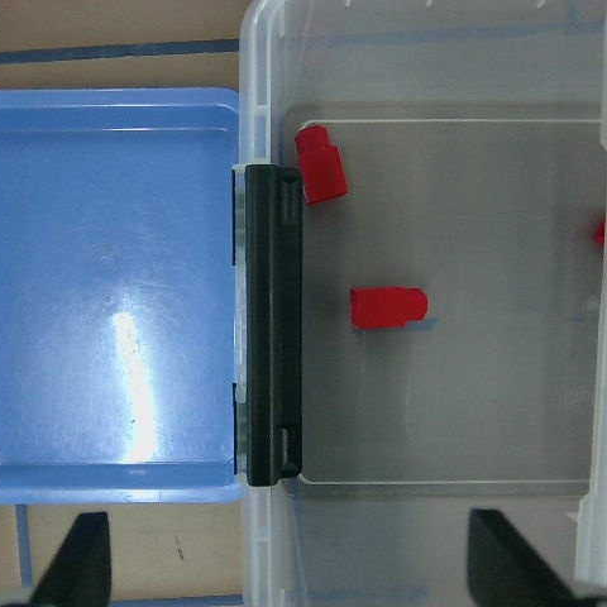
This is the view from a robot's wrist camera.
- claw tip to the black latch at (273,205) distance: 0.194 m
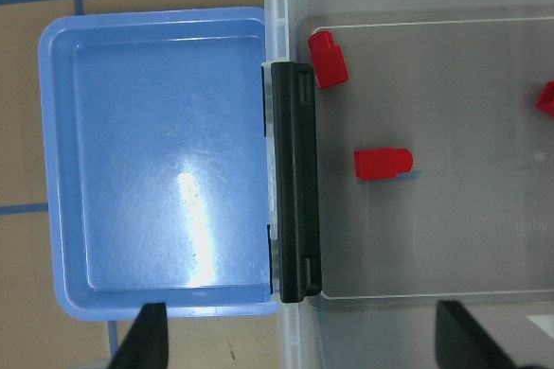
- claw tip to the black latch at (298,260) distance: 0.168 m
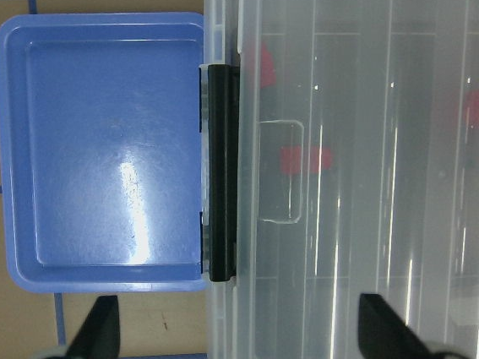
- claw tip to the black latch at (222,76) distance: 0.193 m
